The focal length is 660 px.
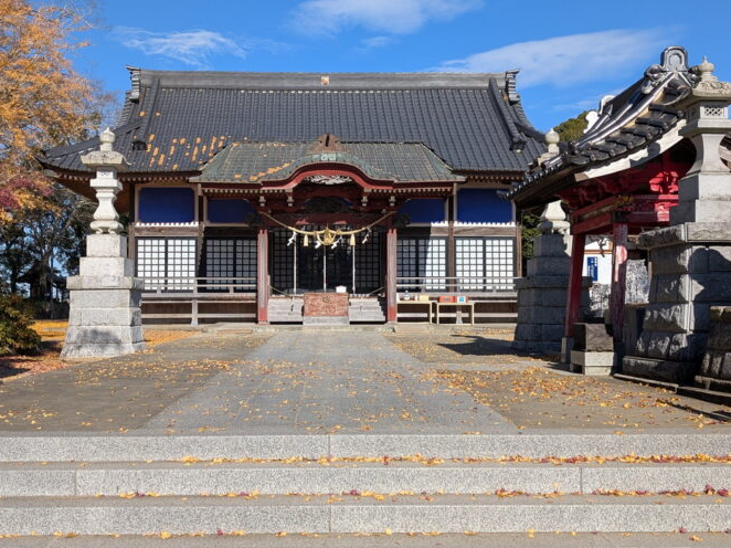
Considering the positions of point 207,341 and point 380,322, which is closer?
point 207,341

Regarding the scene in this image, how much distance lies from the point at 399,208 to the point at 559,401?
16845 mm

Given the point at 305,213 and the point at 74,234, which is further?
the point at 74,234

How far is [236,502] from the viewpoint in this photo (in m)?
4.41

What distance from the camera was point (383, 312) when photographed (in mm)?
23467

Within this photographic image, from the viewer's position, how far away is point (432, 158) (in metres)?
24.7

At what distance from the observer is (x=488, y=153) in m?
26.1

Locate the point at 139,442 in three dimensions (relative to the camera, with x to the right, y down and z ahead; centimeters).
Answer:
(-171, 127, 490)

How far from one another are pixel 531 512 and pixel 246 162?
67.8 feet

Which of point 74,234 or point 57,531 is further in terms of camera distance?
point 74,234

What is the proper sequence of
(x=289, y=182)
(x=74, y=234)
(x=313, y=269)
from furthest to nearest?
1. (x=74, y=234)
2. (x=313, y=269)
3. (x=289, y=182)

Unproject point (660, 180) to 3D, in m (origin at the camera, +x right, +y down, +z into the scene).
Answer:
(4.41, -1.40, 10.27)

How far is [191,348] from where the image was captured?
14095 mm

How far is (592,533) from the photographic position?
4.38 meters

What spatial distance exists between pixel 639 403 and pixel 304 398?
3396mm

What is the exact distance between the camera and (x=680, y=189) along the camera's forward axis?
8.24m

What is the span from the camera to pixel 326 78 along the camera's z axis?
30304 millimetres

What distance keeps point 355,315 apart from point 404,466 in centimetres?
1842

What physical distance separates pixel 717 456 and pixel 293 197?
62.0 feet

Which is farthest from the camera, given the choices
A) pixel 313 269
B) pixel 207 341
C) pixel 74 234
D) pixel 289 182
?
pixel 74 234

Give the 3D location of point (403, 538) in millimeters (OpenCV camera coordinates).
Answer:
(235, 1669, 4209)

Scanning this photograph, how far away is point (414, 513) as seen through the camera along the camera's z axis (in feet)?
14.2

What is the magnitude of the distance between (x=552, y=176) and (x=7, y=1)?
10.7 m
